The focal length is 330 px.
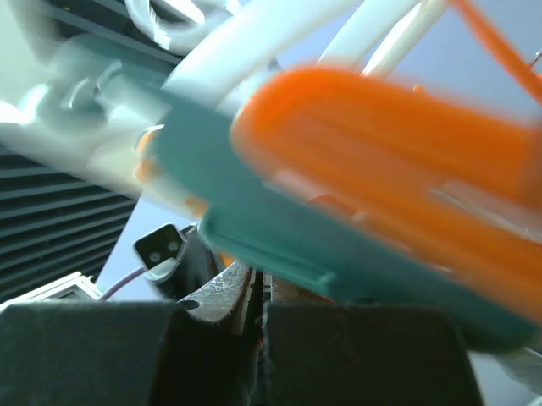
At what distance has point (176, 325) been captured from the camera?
35 millimetres

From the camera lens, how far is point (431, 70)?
1.894 feet

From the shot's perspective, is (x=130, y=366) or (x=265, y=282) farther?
(x=265, y=282)

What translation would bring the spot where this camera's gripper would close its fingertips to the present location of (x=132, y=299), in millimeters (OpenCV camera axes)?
(-387, 248, 747)

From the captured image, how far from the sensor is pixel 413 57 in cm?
58.5

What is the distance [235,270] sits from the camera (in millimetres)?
102

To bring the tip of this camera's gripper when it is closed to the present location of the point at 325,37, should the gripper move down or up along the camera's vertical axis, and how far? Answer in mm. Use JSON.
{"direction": "up", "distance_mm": 345}

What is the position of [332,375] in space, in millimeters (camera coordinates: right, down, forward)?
(5, 16, 29)

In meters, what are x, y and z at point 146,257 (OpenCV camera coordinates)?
(-0.110, 0.047, 0.278)

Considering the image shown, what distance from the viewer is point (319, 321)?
0.107ft

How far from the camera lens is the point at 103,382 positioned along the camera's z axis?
0.029 meters

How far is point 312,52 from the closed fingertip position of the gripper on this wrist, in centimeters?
62.0

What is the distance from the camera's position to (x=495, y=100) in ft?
1.810

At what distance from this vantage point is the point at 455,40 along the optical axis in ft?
1.832

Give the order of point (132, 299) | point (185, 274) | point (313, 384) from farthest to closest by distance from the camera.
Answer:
point (132, 299), point (185, 274), point (313, 384)

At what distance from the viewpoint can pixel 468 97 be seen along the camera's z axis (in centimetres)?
56.4

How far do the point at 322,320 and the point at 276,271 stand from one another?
0.056 metres

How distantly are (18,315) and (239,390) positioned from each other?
0.053 meters

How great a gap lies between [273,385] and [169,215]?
33.23 inches

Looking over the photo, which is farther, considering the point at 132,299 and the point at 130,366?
the point at 132,299

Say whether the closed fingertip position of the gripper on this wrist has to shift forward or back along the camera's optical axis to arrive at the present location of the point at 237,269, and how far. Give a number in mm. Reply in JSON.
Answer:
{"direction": "back", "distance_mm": 47}

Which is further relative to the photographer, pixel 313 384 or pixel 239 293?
pixel 239 293

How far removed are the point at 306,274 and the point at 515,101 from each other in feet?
2.049

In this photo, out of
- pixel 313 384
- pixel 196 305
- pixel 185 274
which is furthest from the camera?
pixel 185 274

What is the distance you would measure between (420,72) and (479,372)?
574 millimetres

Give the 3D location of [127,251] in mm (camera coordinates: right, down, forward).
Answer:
(-401, 135, 887)

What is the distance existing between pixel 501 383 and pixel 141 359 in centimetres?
80.0
